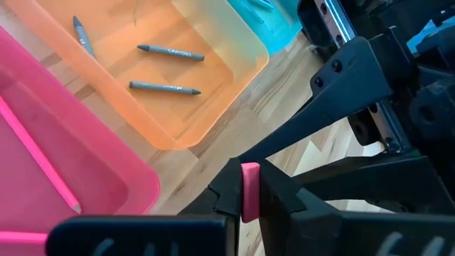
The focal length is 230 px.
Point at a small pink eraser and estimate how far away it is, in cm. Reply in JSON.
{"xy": [250, 168], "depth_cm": 9.4}
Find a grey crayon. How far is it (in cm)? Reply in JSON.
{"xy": [149, 48], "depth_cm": 28.0}
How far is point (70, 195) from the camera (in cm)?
20.1
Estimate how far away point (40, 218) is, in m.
0.191
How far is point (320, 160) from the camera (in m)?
0.400
